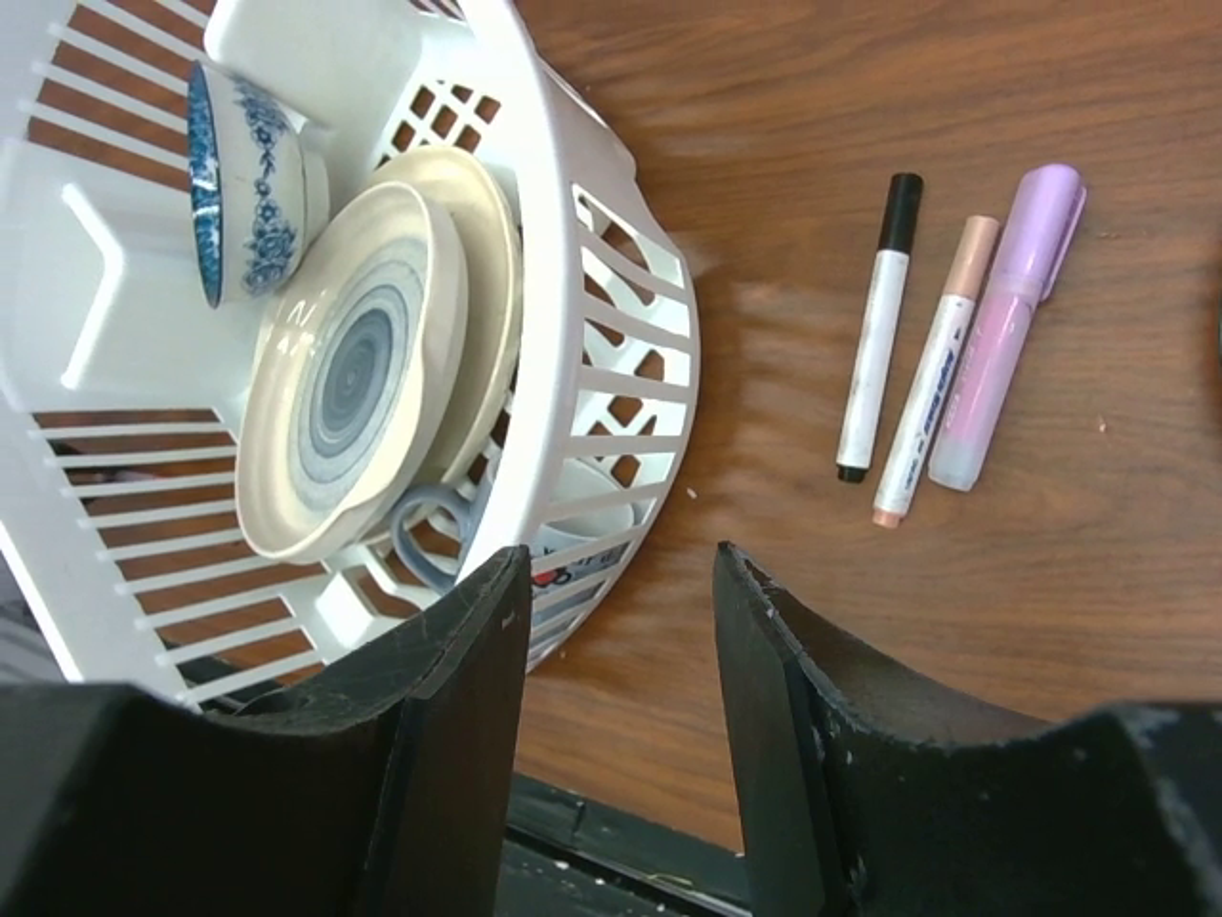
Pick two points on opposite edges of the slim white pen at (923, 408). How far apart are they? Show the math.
Real size ≈ 12.2 cm
Opposite edges: (885, 527), (986, 216)
Size in the image = √((986 − 885)² + (527 − 216)²) = 327 px
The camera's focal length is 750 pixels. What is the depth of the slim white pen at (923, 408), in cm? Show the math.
Distance from the camera = focal length × real size ÷ size in the image = 750 × 12.2 ÷ 327 = 28.0 cm
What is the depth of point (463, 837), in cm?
8.8
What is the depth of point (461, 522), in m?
0.322
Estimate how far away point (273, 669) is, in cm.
35.3
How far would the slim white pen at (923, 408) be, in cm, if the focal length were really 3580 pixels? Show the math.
Distance from the camera = focal length × real size ÷ size in the image = 3580 × 12.2 ÷ 327 = 133.6 cm
